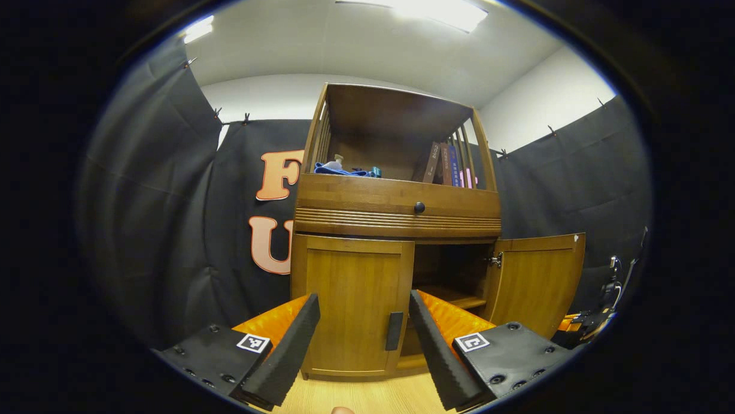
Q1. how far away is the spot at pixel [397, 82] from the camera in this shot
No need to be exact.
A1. Approximately 1.90 m

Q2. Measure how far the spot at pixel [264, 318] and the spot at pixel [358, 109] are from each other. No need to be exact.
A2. Approximately 0.79 m

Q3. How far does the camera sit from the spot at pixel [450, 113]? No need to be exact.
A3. Approximately 0.66 m

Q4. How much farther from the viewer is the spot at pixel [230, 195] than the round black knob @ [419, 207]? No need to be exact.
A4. Approximately 0.39 m

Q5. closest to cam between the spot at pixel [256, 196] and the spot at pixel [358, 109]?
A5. The spot at pixel [358, 109]

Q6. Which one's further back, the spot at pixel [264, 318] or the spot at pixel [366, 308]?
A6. The spot at pixel [366, 308]

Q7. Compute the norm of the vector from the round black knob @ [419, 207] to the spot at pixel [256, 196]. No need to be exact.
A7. Approximately 0.83 m

